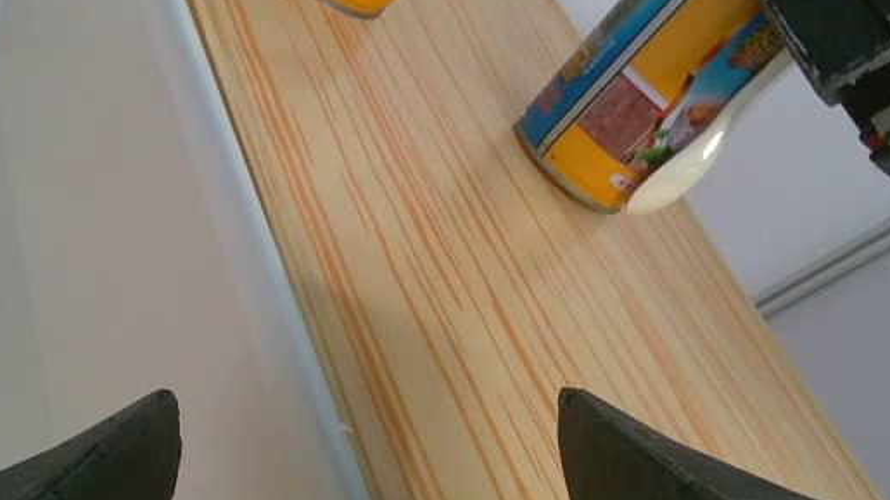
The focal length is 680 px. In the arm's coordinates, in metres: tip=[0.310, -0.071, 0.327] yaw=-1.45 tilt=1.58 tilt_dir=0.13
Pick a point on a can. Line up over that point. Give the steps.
Can: at (688, 38)
Going straight down, the gripper lands at: (366, 410)
Error right in the image ≈ 0.090 m
Error up in the image ≈ 0.154 m
Image right, in the arm's axes = (cos(yaw), sin(yaw)) = (cos(-1.45), sin(-1.45)) = (0.121, -0.993)
Image up, in the arm's axes = (-sin(yaw), cos(yaw)) = (0.993, 0.121)
Move = error right × image right + error up × image up = 0.090 × (0.121, -0.993) + 0.154 × (0.993, 0.121) = (0.164, -0.071) m
Goal = tip + move = (0.310, -0.071) + (0.164, -0.071) = (0.474, -0.142) m
Distance to move = √(0.164² + (-0.071)²) = 0.179 m
Lined up before the move (within 0.02 m)? 0.179 ≥ 0.02, so no
